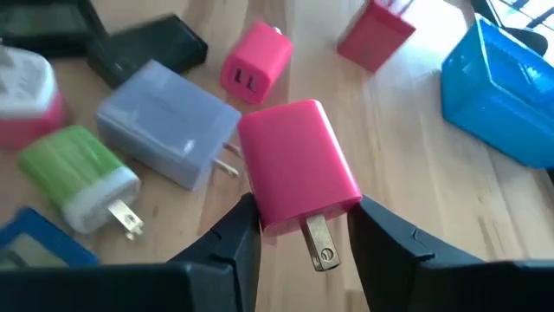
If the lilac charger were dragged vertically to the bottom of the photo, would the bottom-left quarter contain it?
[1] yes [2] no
1
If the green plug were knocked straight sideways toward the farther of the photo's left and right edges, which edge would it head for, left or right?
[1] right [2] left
1
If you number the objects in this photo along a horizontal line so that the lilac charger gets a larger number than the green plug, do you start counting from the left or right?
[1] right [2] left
2
